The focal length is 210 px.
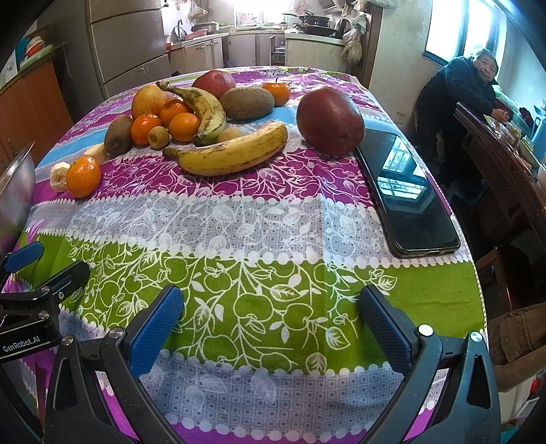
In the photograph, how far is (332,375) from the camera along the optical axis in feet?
0.309

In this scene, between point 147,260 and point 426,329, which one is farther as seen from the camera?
point 147,260

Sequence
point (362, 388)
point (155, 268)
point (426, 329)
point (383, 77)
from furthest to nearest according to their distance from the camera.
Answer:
point (383, 77), point (155, 268), point (362, 388), point (426, 329)

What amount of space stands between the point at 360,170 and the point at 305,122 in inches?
2.89

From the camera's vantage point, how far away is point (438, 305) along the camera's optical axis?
10.9 centimetres

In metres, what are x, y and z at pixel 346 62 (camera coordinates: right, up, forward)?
(0.596, 1.320, 1.218)

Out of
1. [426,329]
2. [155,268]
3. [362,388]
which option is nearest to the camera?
[426,329]

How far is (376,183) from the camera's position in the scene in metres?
0.173

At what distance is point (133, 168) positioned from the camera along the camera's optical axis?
0.198m

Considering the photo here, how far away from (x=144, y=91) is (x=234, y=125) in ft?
0.484

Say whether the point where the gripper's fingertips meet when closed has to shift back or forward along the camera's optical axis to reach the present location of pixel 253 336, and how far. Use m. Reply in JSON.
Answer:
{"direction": "back", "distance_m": 0.020}

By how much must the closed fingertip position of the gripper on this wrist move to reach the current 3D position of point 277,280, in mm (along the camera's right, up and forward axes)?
(2, 3, 1)

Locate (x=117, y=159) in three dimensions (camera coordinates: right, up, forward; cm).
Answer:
(-20.6, 8.9, 21.1)

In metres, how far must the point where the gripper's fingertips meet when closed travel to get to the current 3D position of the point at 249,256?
0.026

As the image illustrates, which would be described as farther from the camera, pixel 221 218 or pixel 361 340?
pixel 221 218

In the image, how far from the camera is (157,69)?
2.846ft

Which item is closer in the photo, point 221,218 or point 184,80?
point 221,218

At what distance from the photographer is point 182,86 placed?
385 millimetres

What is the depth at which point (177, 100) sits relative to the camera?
0.222 m

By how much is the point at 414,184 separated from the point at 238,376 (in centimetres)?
22.4

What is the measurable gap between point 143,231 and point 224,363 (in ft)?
0.389

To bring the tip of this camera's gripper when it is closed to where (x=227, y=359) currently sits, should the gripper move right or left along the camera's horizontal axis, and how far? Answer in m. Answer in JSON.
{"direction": "left", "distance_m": 0.027}

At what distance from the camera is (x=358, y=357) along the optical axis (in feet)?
0.325

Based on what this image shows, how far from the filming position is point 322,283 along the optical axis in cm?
12.7

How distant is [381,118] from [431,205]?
20.0cm

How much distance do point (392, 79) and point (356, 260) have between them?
5.558 ft

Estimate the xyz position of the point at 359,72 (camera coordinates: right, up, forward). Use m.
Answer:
(0.660, 1.172, 1.172)
